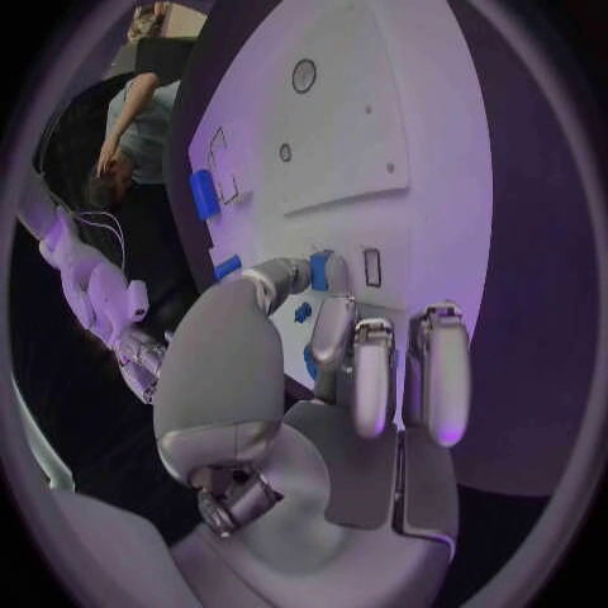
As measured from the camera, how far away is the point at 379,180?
0.304ft

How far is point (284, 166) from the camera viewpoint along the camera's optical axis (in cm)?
13.1

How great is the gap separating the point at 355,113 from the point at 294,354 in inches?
10.43

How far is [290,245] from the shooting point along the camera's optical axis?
0.559 feet

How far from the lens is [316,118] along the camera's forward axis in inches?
3.77

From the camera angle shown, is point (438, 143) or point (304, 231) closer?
point (438, 143)

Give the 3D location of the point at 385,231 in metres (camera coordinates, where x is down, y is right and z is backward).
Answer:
(-0.040, 0.054, -0.107)

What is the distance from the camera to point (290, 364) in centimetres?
31.5

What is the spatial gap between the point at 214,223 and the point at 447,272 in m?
0.321

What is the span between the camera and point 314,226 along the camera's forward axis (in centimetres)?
14.3

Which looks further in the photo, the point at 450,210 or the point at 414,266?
the point at 414,266

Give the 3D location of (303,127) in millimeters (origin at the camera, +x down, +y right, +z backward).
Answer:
(-106, -2, -104)

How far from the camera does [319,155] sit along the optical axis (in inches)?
4.24

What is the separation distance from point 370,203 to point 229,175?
6.03 inches

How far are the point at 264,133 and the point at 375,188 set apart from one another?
0.360 ft

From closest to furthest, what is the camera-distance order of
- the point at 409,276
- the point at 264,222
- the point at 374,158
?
1. the point at 374,158
2. the point at 409,276
3. the point at 264,222

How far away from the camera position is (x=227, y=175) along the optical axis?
0.547 ft
